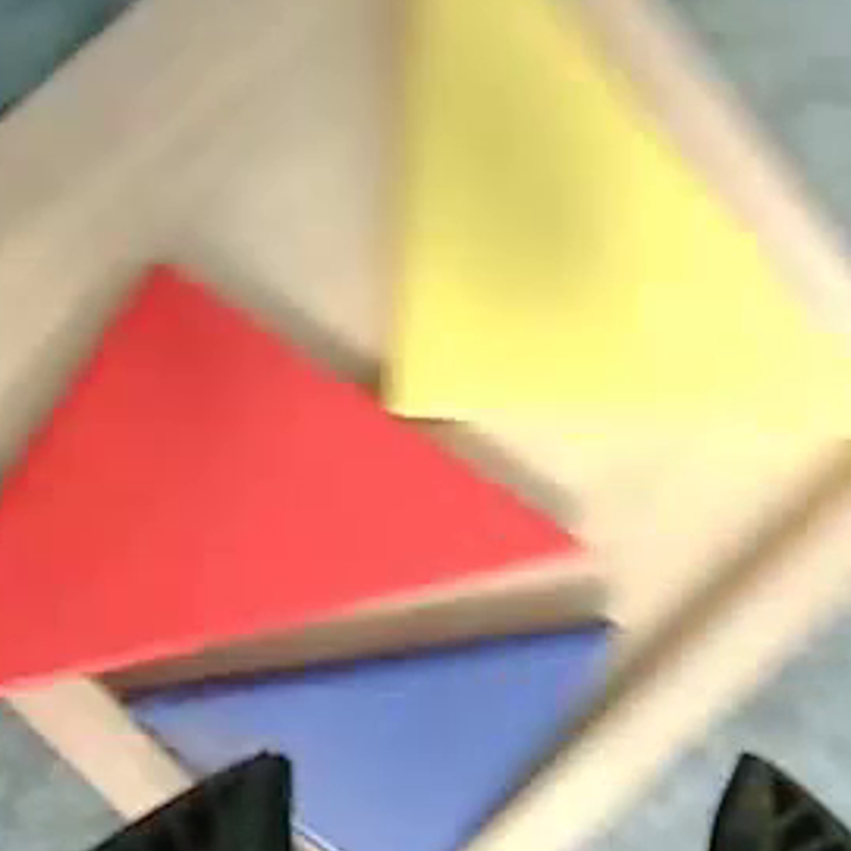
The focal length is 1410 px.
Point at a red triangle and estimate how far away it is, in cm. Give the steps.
Position in the image: (211, 494)
Edge pixels: (133, 296), (216, 641)
Apparent size = √((216 - 133)² + (641 - 296)²) = 355 px
Actual size ≈ 4.4 cm
Distance = focal length · actual size / apparent size = 1410 · 4.4 / 355 = 17.5 cm
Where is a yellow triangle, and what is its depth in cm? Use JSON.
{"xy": [582, 284], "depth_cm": 18.4}
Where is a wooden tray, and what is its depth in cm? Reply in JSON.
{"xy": [211, 139], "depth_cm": 18.2}
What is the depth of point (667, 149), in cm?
18.5
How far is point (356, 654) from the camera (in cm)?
19.3
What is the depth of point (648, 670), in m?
0.199
